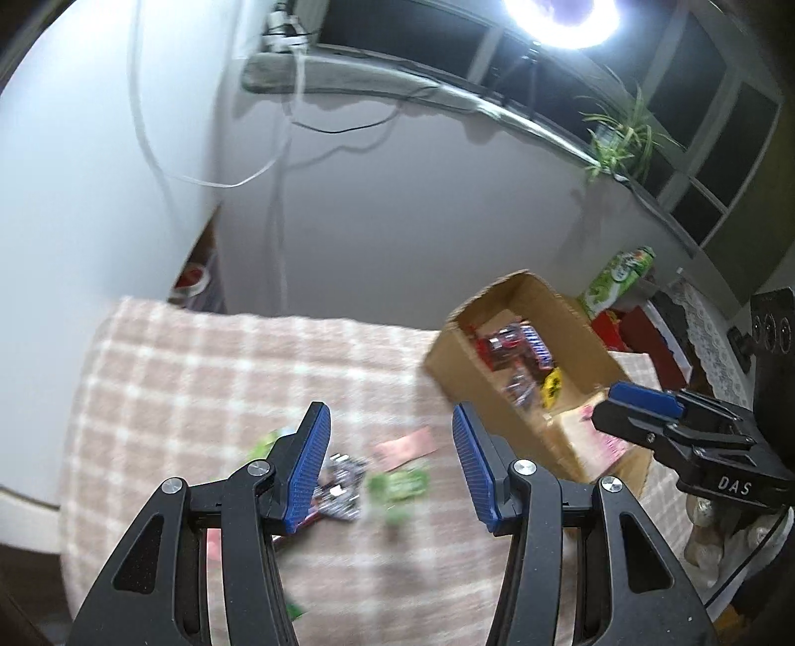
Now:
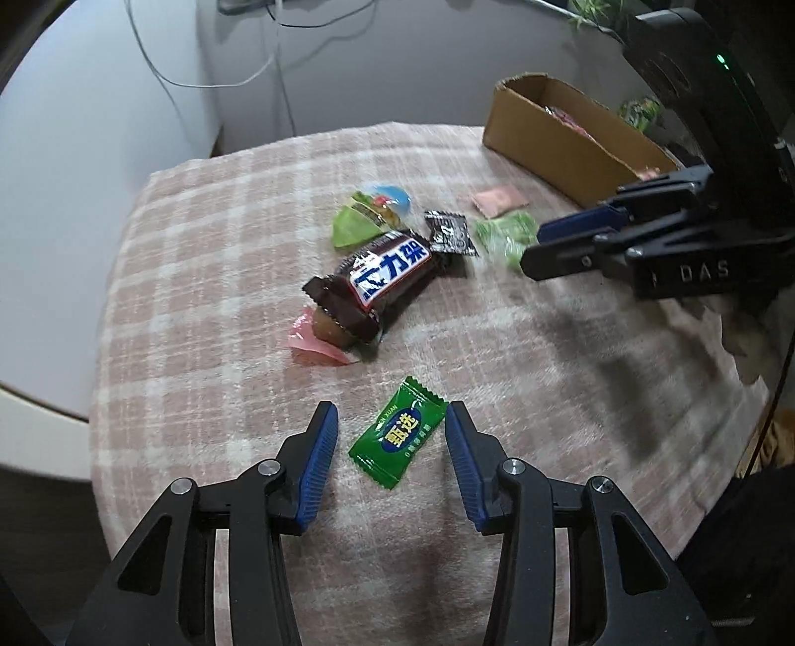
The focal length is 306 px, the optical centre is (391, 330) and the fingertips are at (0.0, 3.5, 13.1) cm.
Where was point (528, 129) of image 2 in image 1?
[462, 377]
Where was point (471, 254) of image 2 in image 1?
[352, 513]
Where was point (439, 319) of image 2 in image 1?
[314, 553]
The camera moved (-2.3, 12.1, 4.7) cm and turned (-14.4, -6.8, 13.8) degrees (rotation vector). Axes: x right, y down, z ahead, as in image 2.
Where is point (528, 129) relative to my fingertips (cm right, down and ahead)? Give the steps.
Match in image 1: (462, 377)
Lens distortion: too large to triangulate
Depth by eye: about 18.9 cm
Right of the camera: about 11.0 cm
Down from the camera: about -16.2 cm
Offset = (right, down, depth) - fingertips = (11.0, -16.2, 18.9) - (0.0, 3.5, 13.1) = (11.0, -19.7, 5.8) cm
Between the fingers? no
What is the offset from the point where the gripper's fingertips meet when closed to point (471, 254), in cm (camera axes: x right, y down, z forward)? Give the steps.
Match in image 1: (352, 513)
Lens distortion: too large to triangulate
Depth by eye: about 16.1 cm
Right of the camera: about 4.4 cm
Down from the camera: about -4.2 cm
Offset = (right, down, depth) - fingertips = (4.4, -4.2, 16.1) - (0.0, 3.5, 13.1) = (4.4, -7.7, 3.0) cm
Between the fingers? no
